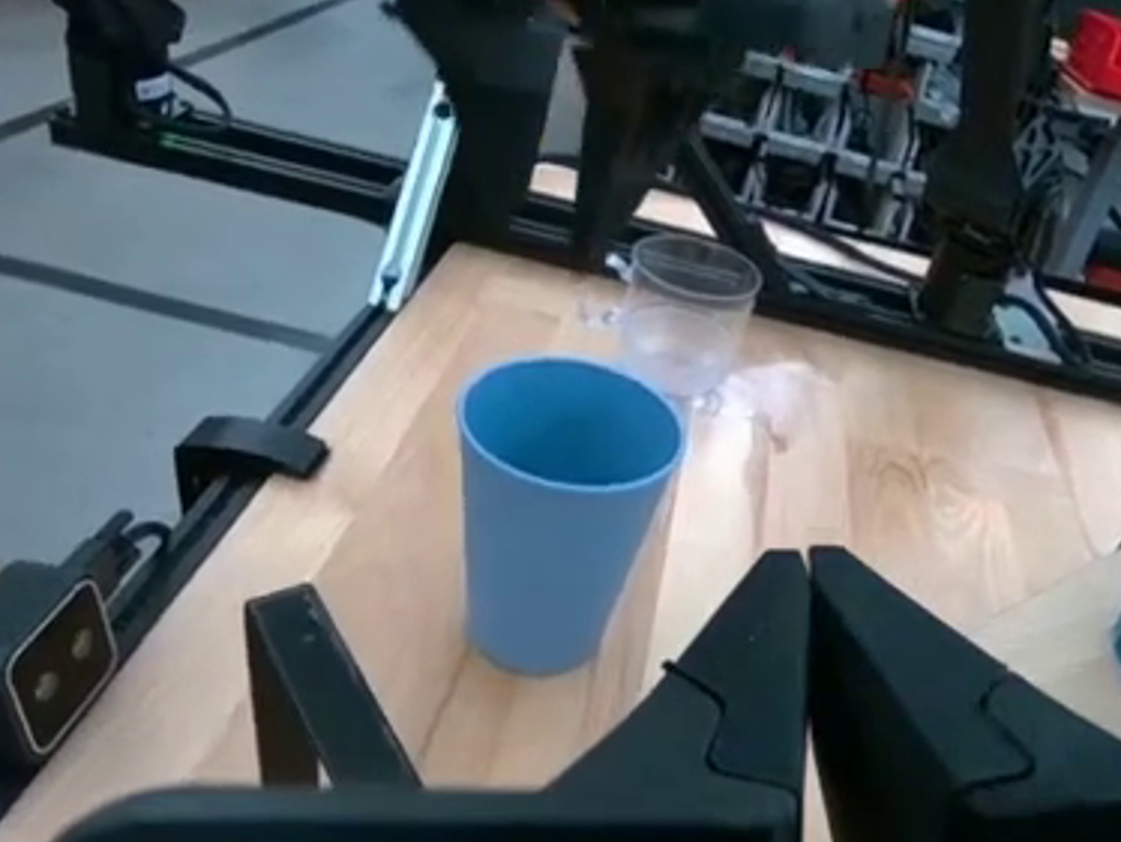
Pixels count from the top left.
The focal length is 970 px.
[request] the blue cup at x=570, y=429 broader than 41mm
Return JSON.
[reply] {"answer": true}
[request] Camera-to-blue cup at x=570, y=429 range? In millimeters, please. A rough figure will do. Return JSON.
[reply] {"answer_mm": 387}
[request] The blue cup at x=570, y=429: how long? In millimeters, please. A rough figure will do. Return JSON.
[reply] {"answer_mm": 120}
